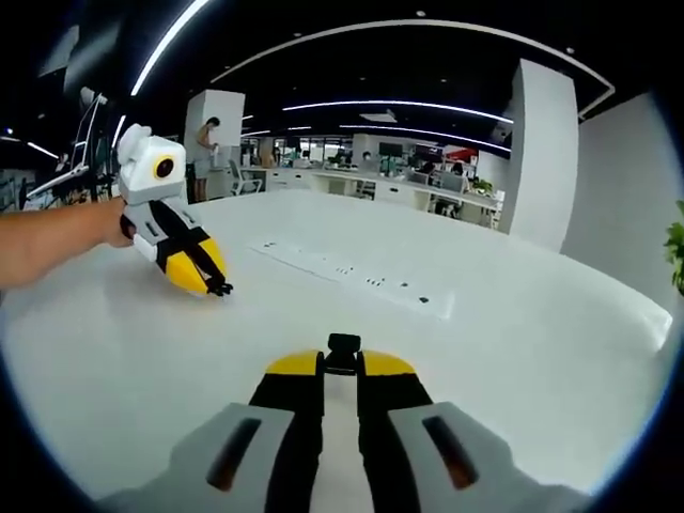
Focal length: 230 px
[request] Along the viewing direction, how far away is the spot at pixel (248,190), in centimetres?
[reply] It's roughly 283.2 centimetres from the lens.
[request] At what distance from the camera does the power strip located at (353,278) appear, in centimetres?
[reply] Depth: 25.6 centimetres.
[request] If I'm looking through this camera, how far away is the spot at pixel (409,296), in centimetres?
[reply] I'd estimate 22.8 centimetres.
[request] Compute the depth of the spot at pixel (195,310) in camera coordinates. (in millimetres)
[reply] 170 millimetres from the camera.
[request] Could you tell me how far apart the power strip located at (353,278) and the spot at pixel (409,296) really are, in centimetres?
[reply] Somewhere around 6.8 centimetres.
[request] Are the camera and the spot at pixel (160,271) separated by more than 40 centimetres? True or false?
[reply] False.
